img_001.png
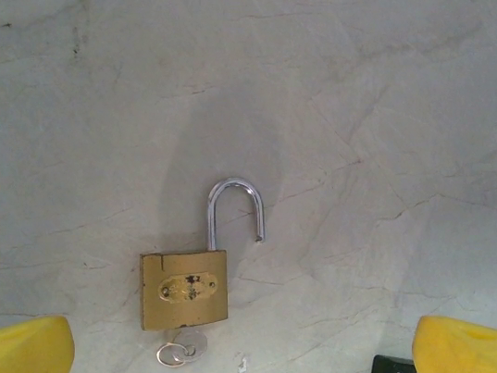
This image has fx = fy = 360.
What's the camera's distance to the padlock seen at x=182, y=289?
About 18.9 cm
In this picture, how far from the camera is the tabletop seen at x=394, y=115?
About 28.6 cm
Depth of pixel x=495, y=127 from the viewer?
About 33.7 cm
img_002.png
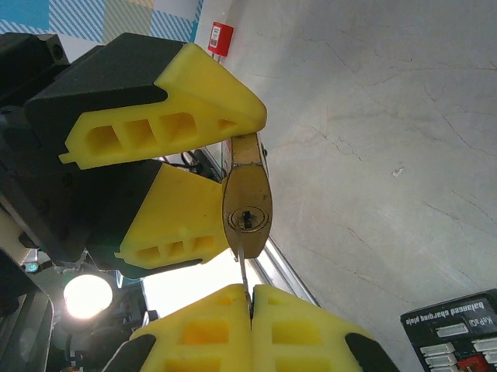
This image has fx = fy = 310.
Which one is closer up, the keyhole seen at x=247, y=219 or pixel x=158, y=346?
Pixel x=158, y=346
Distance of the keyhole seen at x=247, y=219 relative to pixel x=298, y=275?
About 26.6 cm
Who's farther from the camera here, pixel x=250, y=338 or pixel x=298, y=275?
Pixel x=298, y=275
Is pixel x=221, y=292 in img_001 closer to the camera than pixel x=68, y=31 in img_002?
Yes
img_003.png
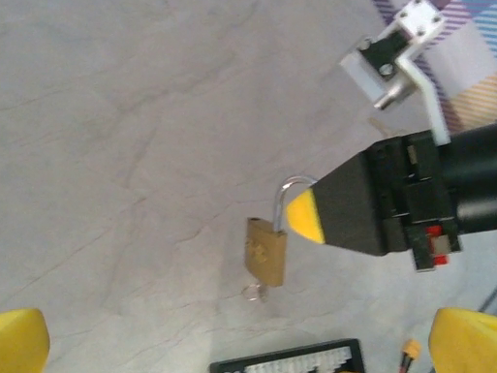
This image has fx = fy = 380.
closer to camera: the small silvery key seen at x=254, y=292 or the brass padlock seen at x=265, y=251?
The brass padlock
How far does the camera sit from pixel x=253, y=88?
About 41.1 cm
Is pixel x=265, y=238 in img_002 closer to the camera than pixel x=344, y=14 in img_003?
Yes
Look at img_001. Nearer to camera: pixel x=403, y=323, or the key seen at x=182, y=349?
The key seen at x=182, y=349
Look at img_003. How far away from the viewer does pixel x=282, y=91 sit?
About 43.3 cm
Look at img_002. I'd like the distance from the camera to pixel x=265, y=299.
About 8.0 cm
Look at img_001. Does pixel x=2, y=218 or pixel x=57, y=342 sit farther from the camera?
Pixel x=2, y=218
